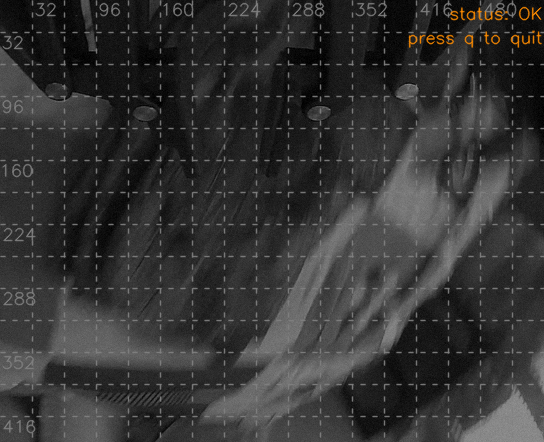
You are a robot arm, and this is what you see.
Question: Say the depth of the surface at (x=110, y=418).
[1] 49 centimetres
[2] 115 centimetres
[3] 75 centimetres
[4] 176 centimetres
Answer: 1

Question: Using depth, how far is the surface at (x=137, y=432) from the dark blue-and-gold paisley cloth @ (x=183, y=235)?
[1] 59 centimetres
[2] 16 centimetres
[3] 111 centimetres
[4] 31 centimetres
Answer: 1

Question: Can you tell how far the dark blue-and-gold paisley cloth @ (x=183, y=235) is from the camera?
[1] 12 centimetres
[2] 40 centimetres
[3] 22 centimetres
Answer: 3

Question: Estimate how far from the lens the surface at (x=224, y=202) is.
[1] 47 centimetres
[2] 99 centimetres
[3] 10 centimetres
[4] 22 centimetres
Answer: 4

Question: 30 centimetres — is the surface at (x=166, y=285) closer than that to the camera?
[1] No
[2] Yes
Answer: 2

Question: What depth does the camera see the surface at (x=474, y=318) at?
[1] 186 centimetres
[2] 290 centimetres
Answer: 1

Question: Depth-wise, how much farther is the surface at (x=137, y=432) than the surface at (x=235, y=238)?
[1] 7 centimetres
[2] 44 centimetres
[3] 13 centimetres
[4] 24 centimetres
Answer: 4

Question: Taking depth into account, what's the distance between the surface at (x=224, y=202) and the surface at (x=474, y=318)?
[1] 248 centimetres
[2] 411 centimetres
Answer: 1

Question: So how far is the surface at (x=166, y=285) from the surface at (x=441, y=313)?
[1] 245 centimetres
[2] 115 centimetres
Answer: 1

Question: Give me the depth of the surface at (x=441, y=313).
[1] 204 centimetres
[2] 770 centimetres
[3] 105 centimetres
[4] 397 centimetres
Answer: 1

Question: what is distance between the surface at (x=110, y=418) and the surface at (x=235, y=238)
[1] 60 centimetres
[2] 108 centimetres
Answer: 1

